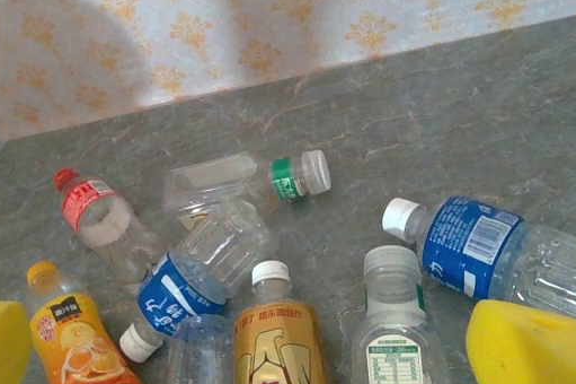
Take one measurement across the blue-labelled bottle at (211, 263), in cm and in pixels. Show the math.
Physical size ≈ 16.3 cm
Edge pixels: (124, 352), (259, 216)
Size in the image = √((259 − 124)² + (352 − 216)²) = 192 px
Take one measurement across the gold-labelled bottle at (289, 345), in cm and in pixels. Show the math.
Physical size ≈ 5.9 cm
Edge pixels: (234, 347), (319, 345)
Size in the image = √((319 − 234)² + (347 − 345)²) = 85 px
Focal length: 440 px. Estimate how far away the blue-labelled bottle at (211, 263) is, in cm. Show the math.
Depth = focal length × physical size ÷ size in the image = 440 × 16.3 ÷ 192 = 37.4 cm
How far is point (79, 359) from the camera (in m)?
0.347
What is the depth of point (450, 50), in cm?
50.2
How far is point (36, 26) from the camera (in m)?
0.602
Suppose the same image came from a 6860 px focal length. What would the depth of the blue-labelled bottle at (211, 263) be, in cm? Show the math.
Depth = focal length × physical size ÷ size in the image = 6860 × 16.3 ÷ 192 = 582.4 cm
